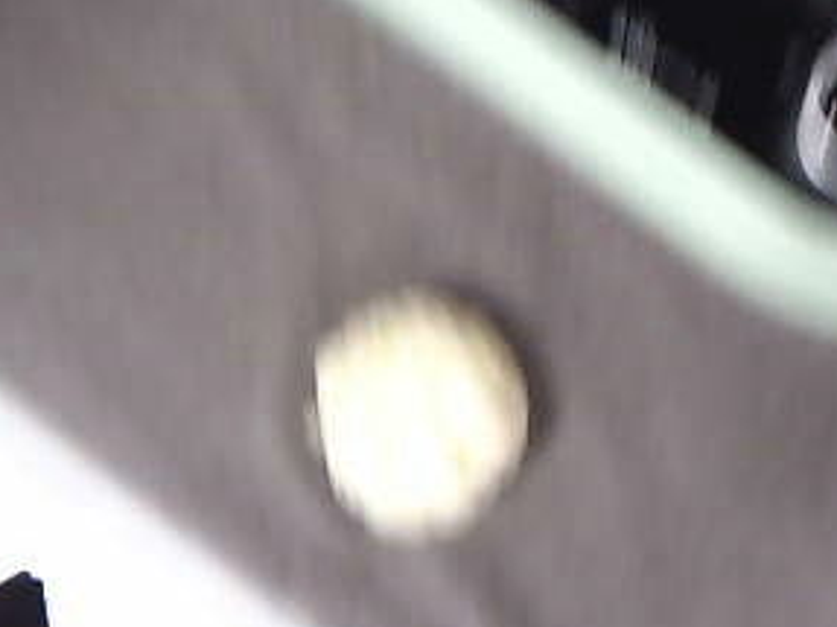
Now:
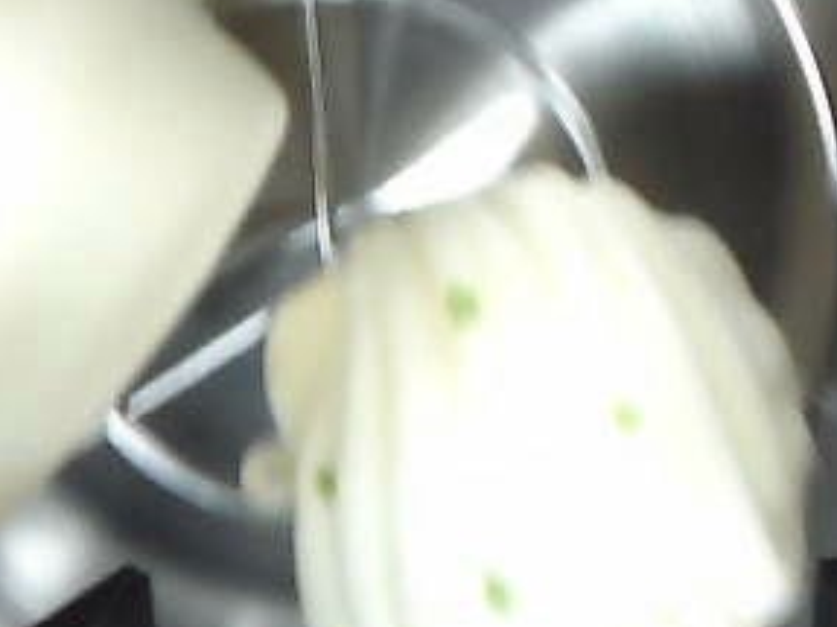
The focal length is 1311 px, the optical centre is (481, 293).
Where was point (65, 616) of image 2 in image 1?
on the gripper
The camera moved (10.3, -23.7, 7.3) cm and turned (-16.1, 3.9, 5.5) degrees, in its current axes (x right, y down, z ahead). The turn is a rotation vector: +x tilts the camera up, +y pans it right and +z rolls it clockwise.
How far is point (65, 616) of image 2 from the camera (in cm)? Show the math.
Match in image 1: it moves with the camera, so can't triangulate
Depth by eye ≈ 11.1 cm
